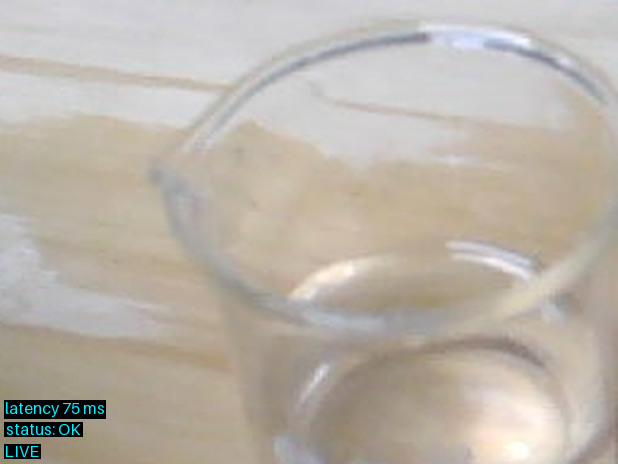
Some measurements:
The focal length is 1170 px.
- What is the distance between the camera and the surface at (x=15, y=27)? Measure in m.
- 0.274 m
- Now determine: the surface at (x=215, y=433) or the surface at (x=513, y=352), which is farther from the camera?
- the surface at (x=215, y=433)
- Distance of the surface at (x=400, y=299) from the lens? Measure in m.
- 0.167 m
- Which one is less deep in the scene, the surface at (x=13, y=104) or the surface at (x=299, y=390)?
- the surface at (x=299, y=390)
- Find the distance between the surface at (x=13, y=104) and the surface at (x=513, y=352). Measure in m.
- 0.145 m
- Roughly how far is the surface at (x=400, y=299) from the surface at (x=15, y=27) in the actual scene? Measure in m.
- 0.144 m
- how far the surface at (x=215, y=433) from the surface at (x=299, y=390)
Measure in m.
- 0.048 m
